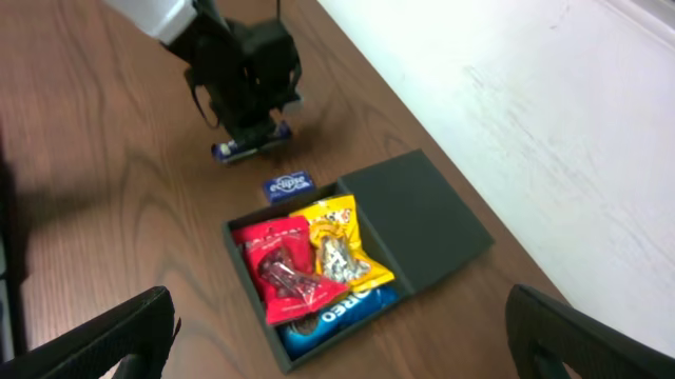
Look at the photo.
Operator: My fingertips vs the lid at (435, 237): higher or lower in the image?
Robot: lower
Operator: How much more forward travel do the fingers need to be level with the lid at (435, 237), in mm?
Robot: 362
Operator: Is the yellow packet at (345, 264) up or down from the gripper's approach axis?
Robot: down
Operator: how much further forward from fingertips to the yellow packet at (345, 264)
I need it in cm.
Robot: 31.3
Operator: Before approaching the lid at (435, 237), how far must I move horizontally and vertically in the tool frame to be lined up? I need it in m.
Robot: right 0.147, down 0.208
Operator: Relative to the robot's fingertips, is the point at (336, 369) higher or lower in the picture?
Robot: lower
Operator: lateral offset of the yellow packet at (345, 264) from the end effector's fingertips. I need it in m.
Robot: right 0.013
